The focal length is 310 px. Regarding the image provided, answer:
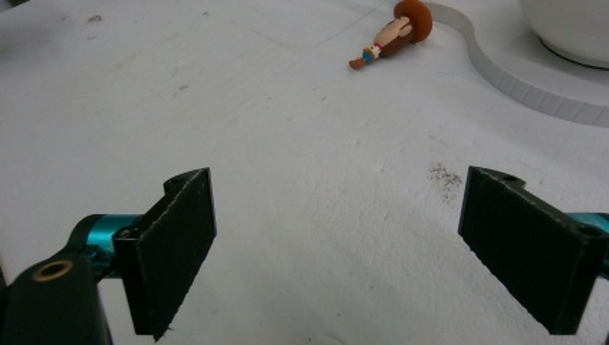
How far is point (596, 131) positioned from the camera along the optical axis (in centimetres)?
19.0

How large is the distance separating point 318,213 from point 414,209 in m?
0.053

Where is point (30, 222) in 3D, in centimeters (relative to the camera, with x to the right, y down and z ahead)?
(-17.6, 3.2, 19.9)

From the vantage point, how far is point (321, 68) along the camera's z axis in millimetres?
265

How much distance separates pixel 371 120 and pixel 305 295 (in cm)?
12.7

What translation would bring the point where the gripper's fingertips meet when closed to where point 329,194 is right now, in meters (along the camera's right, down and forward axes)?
(0.006, 0.007, 0.072)

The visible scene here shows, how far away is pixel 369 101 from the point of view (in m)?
0.232

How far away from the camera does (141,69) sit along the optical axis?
30.1 centimetres

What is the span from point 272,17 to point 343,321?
1.014ft

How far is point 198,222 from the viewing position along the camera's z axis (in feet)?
0.297

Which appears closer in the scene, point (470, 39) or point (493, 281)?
point (493, 281)

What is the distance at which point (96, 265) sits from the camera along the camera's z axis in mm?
67

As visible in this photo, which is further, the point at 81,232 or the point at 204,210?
the point at 204,210

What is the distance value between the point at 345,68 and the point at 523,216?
210 millimetres

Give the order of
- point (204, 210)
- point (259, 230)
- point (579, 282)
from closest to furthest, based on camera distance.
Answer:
point (579, 282), point (204, 210), point (259, 230)

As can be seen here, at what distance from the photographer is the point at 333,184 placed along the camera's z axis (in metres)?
0.189

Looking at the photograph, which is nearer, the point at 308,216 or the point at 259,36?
the point at 308,216

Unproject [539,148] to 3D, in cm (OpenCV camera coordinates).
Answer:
(14.2, -1.4, 18.7)

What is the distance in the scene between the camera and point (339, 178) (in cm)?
19.1

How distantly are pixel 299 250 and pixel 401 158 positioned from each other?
0.281 feet

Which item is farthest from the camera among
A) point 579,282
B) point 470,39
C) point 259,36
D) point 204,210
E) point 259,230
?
point 259,36

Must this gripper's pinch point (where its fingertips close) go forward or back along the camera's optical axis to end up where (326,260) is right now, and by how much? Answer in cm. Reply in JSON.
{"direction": "forward", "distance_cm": 4.7}

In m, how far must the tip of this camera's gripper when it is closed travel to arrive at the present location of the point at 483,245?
0.051

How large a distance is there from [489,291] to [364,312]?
0.058 metres

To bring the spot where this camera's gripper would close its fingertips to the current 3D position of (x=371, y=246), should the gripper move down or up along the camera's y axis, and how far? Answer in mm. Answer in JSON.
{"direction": "down", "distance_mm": 32}

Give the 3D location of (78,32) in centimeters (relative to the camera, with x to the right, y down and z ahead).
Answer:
(-27.4, -16.9, 37.6)

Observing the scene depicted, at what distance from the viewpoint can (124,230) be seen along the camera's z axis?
0.067 m
